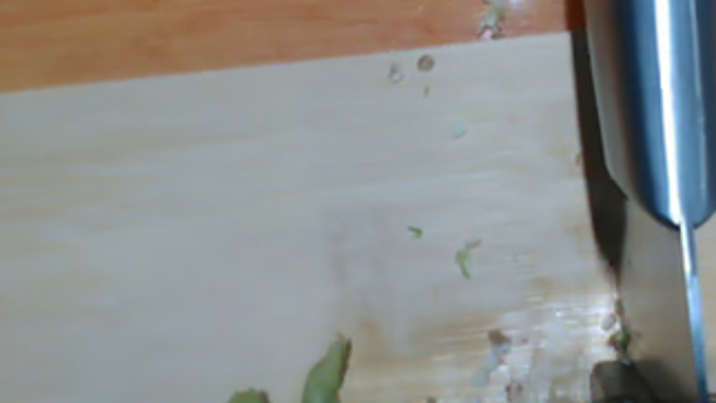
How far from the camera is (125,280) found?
0.243 meters

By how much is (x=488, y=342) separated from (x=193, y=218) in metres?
0.075

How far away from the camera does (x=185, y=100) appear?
24.4 centimetres

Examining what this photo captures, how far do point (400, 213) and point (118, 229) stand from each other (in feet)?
0.219

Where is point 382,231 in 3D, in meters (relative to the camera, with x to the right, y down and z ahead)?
(0.006, 0.007, 0.234)

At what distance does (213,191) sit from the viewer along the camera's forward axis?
24.1 centimetres

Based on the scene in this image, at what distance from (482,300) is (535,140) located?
39 mm

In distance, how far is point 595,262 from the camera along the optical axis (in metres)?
0.225

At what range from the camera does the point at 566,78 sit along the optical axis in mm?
230

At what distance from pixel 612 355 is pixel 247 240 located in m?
0.088

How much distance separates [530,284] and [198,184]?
8.2cm

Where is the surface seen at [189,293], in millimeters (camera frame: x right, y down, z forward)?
(-39, 21, 240)

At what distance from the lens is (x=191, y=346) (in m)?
0.238

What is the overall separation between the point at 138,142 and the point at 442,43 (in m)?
0.078

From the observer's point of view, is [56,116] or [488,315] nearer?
[488,315]

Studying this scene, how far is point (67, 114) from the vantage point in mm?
247

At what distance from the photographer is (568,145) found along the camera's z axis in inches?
8.98

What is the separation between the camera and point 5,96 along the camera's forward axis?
9.87 inches

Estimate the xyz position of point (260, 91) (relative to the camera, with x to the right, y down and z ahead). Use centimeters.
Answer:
(-2.3, -2.6, 24.2)

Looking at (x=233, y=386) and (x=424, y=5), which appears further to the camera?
(x=424, y=5)
